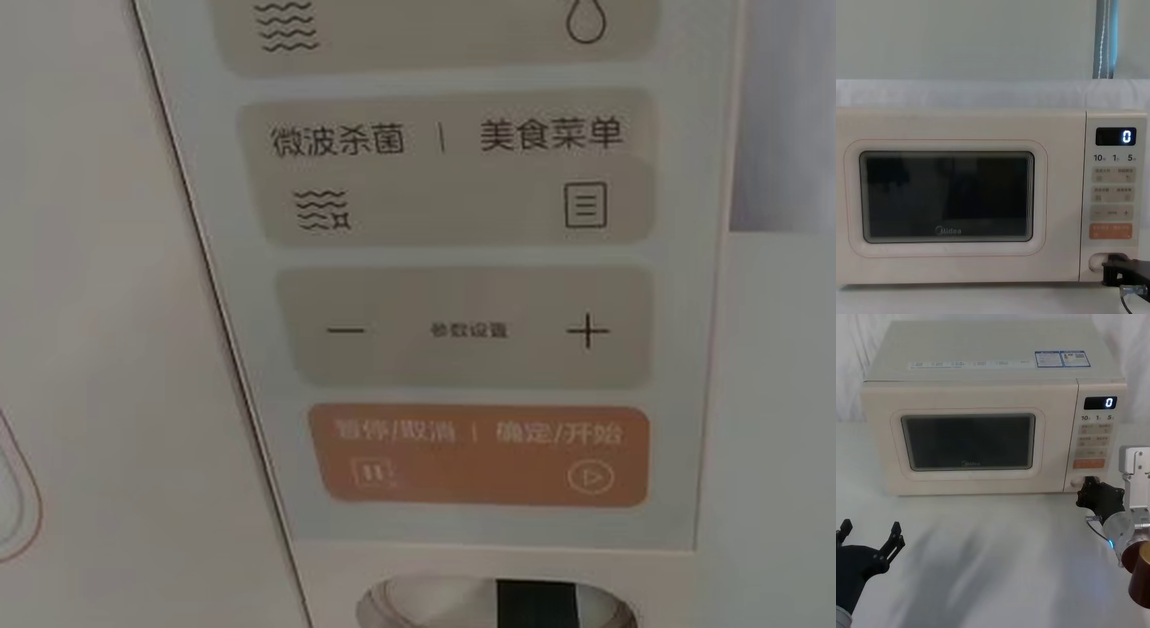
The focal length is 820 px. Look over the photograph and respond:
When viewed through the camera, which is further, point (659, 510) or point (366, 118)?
point (659, 510)

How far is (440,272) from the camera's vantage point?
124mm

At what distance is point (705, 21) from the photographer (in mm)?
98

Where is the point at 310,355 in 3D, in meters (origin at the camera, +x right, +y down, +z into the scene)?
(-0.018, 0.007, 0.138)

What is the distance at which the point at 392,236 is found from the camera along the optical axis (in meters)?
0.122

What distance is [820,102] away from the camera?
417 mm

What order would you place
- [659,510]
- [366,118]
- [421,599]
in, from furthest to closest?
1. [421,599]
2. [659,510]
3. [366,118]

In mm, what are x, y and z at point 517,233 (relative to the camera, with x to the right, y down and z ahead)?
(15, -12, 118)

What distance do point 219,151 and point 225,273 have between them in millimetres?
21

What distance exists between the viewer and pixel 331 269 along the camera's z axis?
0.128m

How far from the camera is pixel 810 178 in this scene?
0.439 m

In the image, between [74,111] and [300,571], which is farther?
[300,571]

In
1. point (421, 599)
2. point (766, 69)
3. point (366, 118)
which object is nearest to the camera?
point (366, 118)

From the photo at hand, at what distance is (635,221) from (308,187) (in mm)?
48

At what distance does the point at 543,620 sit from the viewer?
6.12 inches

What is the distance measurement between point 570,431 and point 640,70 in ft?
0.201

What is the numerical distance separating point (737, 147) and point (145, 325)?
0.386m

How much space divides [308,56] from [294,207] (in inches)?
0.90

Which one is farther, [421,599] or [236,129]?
[421,599]

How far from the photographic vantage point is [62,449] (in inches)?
6.44

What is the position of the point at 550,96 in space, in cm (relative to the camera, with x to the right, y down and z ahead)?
(1.8, -2.9, 10.7)

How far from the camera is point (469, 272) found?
123mm

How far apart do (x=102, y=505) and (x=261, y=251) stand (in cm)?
7.5
